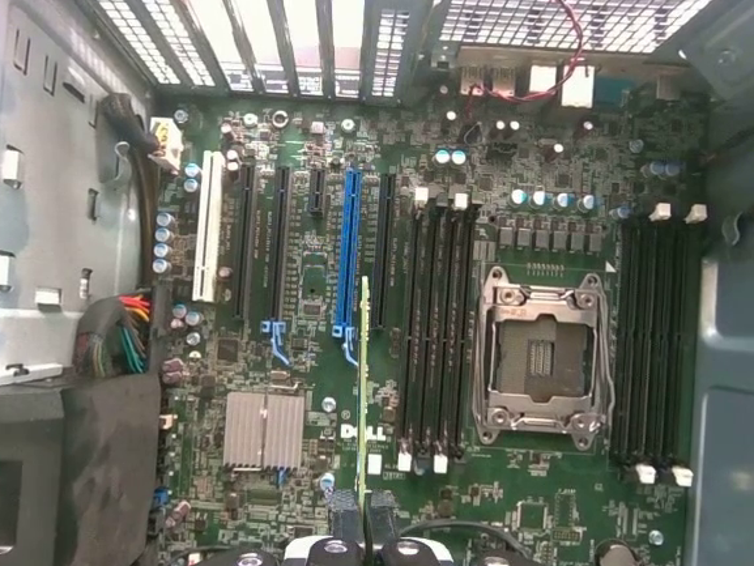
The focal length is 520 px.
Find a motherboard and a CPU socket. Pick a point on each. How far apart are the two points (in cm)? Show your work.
Motherboard: pixel (421, 294), depth ≈ 30.1 cm
CPU socket: pixel (540, 340), depth ≈ 29.8 cm
Gap across the image ≈ 7.4 cm
Depth gap = 30.1 - 29.8 = 0.3 cm
Straight-line distance = sqrt(gap across the image^2 + depth gap^2) = sqrt(7.4^2 + 0.3^2) = 7.4 cm
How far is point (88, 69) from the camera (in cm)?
23.3
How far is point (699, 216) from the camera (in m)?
0.283
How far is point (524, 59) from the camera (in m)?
0.276
